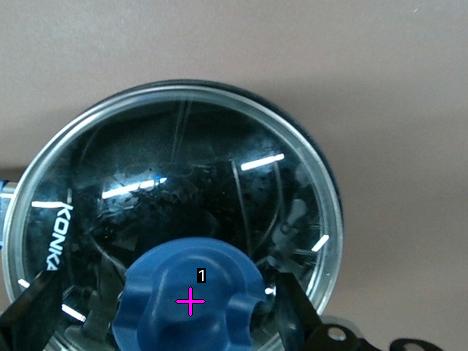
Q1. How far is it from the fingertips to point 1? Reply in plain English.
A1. The fingertips are 2.6 cm from point 1.

